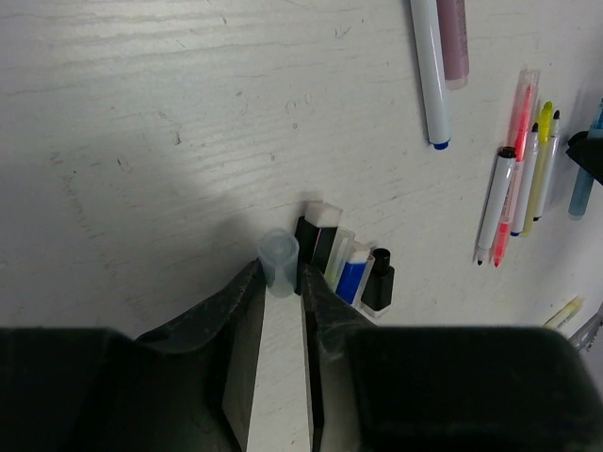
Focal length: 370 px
Roughly how much farther back than the spot at [279, 258] is the spot at [484, 186]? (Unit: centimeters)
Answer:
approx. 9.3 cm
How much distance lies between the spot at [178, 94] and the spot at [213, 155], point to point? (Unit: centimeters)
Answer:
approx. 2.2 cm
Tell me the distance from the viewpoint to the spot at [401, 111]. (Unit: centimeters)
Answer:
approx. 16.4 cm
the spot at [575, 324] further than 100 cm from cam
Answer yes or no.
Answer:
no
Please report the distance between the lens and the spot at [213, 155]. (Unit: centimeters)
Answer:
approx. 12.1 cm
Please determine how far apart the spot at [401, 111] and the spot at [279, 258] are. (Unit: centimeters)
Answer:
approx. 8.6 cm
Distance of the spot at [178, 94] from the lens? (Unit: centimeters)
Answer:
approx. 10.7 cm
